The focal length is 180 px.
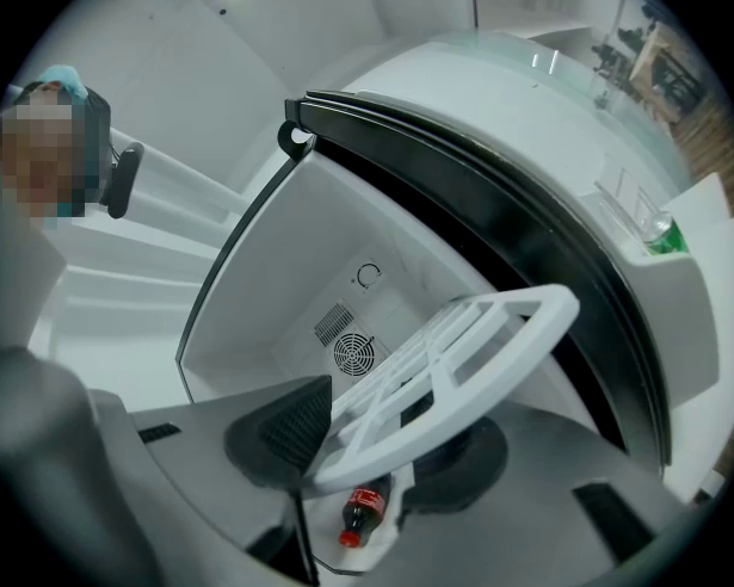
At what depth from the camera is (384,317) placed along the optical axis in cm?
31.7

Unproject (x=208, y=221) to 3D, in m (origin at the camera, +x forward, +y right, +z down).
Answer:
(0.714, -0.831, -0.377)

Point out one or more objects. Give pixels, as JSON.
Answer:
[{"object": "cola bottle", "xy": [363, 513]}]

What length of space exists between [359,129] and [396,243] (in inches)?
4.10

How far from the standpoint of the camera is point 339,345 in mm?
336

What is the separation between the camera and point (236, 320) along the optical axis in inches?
9.41

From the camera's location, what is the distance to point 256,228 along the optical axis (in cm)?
16.7

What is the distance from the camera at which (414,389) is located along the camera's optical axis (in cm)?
6.8

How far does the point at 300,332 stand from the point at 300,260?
0.605 ft

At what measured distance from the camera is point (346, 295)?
344 mm

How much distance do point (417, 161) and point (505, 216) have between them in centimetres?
5.0

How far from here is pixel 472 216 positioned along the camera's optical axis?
0.072 meters

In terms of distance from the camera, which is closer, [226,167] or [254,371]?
[254,371]

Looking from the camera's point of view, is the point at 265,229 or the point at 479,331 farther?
the point at 265,229

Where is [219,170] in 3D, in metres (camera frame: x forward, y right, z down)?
(1.072, -1.259, -1.049)

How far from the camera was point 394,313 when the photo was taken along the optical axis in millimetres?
312

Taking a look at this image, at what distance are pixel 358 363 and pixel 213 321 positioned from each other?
0.808 ft
